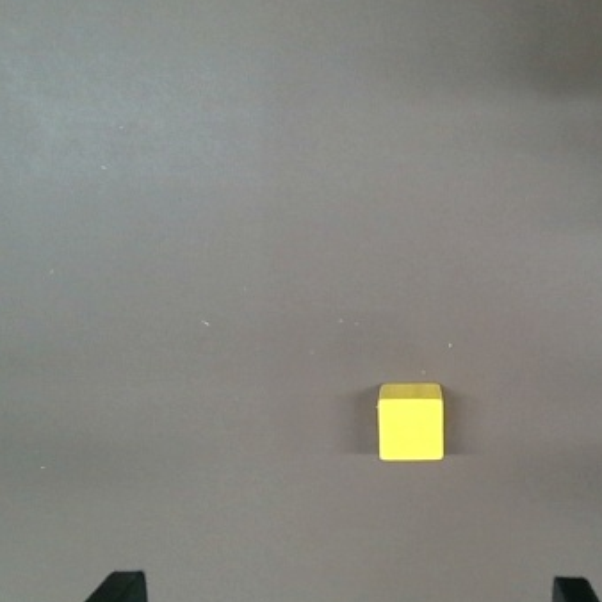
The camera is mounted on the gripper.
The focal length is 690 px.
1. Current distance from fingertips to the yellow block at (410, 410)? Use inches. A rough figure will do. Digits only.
14
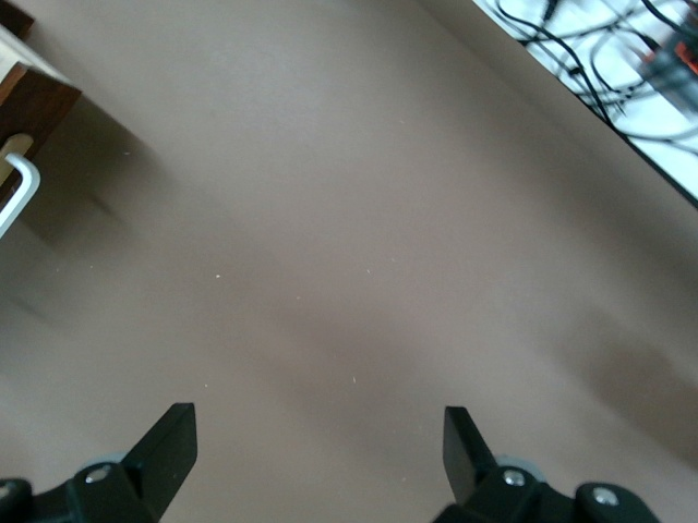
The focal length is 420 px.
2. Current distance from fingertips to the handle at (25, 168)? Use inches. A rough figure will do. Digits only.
15
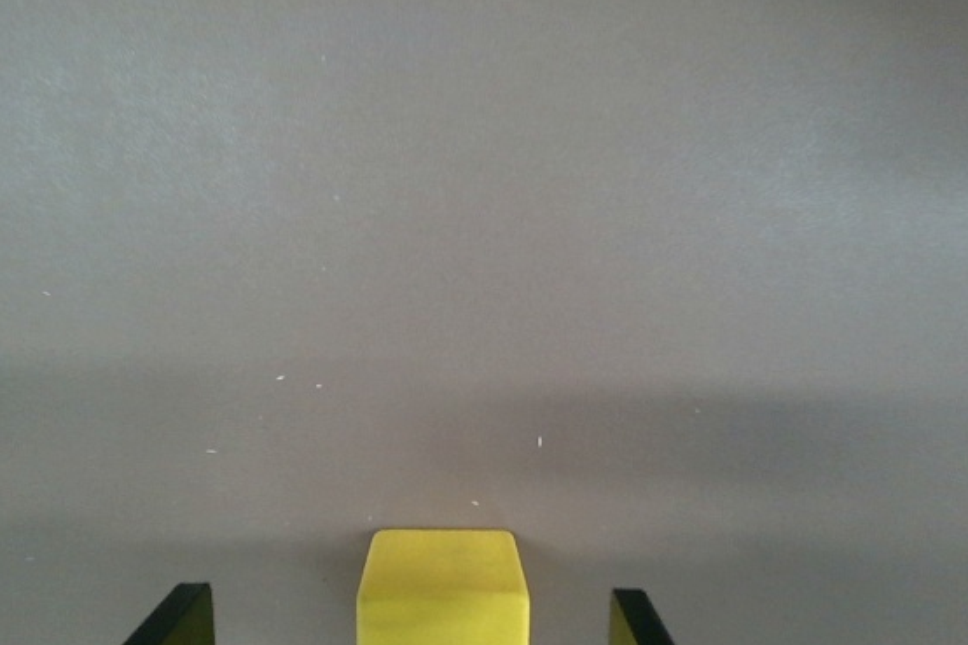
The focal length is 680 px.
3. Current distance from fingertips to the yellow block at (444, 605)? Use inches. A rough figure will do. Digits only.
1
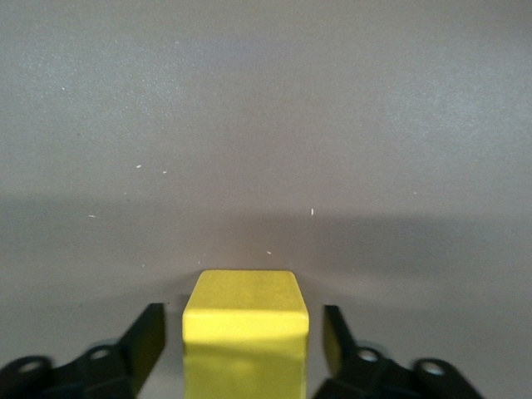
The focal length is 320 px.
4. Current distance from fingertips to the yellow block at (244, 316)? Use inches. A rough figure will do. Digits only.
2
